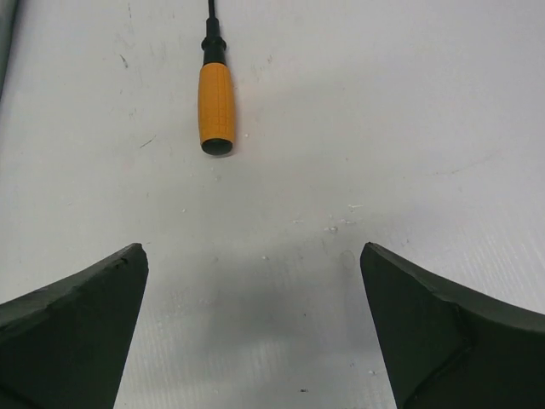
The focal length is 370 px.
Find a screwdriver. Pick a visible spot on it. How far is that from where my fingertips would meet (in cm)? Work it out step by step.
Where the fingertips would meet: at (255, 251), depth ~ 14.9 cm
Screwdriver: at (216, 101), depth ~ 21.3 cm
Ahead = object depth - fingertip depth = 21.3 - 14.9 = 6.4 cm
Right of the fingertips ~ -2.3 cm
Down from the fingertips ~ -7.9 cm
Distance = sqrt(ahead**2 + right**2 + down**2) = sqrt(6.4**2 + (-2.3)**2 + (-7.9)**2) = 10.4 cm
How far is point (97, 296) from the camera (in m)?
0.104
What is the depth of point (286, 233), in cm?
20.5
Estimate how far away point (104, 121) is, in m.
0.248
